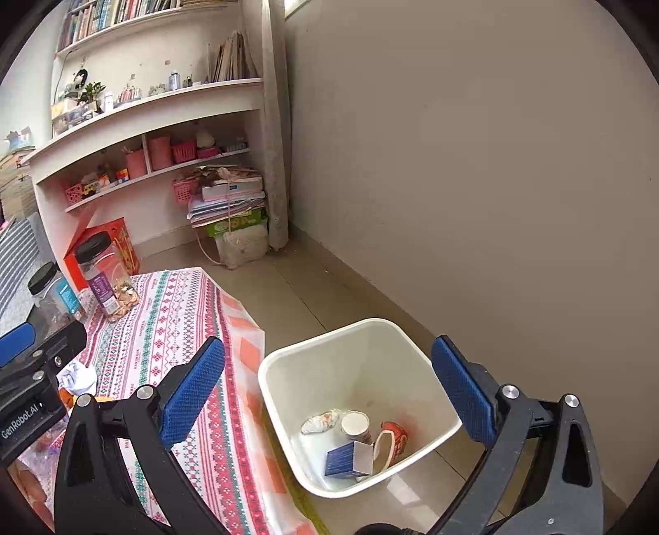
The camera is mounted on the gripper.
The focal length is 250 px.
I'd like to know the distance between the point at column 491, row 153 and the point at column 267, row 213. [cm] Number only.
86.6
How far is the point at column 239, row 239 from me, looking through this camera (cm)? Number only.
96.3
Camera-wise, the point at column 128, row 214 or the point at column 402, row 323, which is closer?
point at column 402, row 323
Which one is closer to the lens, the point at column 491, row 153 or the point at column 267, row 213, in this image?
point at column 491, row 153
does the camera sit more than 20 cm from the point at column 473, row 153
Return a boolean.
True
